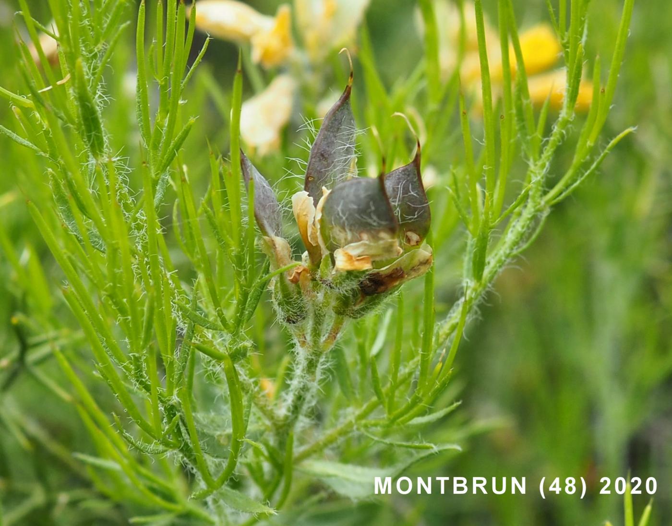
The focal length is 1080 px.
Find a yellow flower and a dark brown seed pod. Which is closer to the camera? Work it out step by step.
Yellow flower: pixel (267, 115), depth ≈ 12.4 cm
Dark brown seed pod: pixel (332, 146), depth ≈ 8.5 cm
Comparison: 8.5 < 12.4
Answer: dark brown seed pod
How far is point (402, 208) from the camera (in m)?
0.08
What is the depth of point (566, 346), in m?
0.16
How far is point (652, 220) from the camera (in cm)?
16.5
